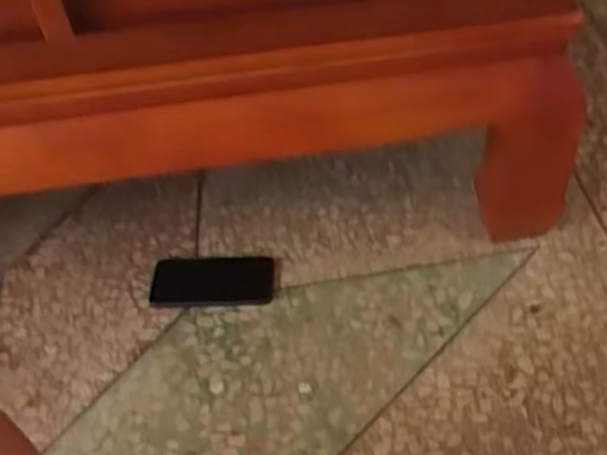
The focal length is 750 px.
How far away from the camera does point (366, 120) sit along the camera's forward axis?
0.831 metres

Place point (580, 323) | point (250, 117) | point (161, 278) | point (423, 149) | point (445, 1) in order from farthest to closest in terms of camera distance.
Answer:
point (423, 149)
point (161, 278)
point (580, 323)
point (250, 117)
point (445, 1)

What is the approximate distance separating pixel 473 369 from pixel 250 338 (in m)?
0.278

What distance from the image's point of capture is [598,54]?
1.268m

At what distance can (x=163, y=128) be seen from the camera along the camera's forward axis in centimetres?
83.5

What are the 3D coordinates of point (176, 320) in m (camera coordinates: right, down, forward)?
(-0.163, 0.119, 0.969)

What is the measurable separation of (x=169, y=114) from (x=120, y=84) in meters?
0.062

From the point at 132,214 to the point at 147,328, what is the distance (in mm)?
215

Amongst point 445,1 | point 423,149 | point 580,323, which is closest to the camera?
point 445,1

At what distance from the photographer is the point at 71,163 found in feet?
2.800

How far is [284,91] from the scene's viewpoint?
80.8cm

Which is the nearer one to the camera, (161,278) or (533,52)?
(533,52)

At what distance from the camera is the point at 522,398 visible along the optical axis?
86.4 cm

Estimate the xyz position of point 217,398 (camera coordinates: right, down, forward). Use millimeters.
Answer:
(-101, 200, 879)

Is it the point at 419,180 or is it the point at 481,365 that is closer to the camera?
the point at 481,365

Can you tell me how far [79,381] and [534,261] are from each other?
602 mm

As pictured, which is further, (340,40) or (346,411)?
(346,411)

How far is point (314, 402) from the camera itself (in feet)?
2.860

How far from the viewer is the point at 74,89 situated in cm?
78.4

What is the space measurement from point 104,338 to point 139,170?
23.4cm

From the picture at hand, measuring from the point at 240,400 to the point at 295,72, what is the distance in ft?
1.251

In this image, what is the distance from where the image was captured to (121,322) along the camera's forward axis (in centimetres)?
97.5

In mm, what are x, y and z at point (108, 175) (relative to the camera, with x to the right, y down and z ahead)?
(-224, -60, 870)
